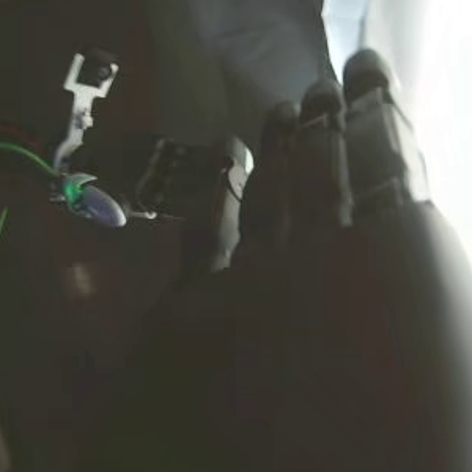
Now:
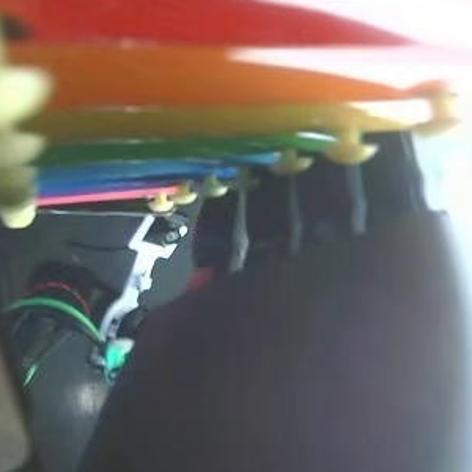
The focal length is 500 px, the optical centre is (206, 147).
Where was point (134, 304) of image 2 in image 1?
[80, 142]
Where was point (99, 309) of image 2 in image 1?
[49, 150]
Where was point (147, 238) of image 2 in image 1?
[80, 79]
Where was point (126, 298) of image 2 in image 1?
[72, 138]
